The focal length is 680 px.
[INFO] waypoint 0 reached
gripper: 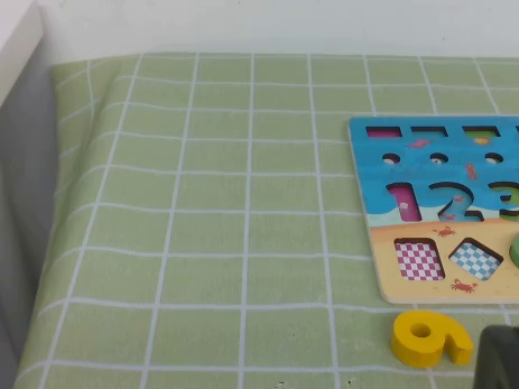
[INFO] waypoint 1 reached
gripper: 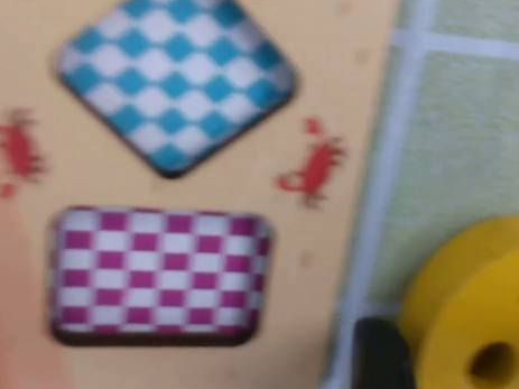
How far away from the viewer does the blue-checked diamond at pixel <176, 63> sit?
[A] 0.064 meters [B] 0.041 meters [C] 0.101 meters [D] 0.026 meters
C
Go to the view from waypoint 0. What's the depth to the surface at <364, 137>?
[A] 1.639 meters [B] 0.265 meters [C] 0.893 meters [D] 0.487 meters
D
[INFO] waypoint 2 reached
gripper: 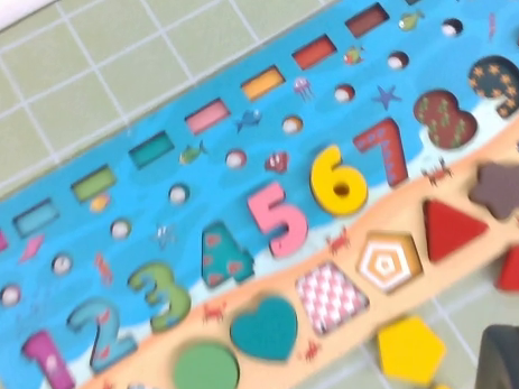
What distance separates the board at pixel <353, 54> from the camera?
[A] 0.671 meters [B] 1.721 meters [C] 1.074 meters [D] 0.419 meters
D
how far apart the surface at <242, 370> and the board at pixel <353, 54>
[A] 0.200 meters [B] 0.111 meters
A
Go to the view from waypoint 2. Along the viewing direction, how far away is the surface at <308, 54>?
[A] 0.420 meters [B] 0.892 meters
A
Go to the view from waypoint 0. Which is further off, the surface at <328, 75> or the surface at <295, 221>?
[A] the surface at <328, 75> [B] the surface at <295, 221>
A
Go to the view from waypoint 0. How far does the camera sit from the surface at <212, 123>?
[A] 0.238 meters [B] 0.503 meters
B
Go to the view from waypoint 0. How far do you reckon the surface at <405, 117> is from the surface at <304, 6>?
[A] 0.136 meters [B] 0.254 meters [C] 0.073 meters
A
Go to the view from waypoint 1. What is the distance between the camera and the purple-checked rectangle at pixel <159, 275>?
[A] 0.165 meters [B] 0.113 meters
B
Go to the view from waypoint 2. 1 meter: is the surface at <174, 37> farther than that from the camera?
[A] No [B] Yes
A
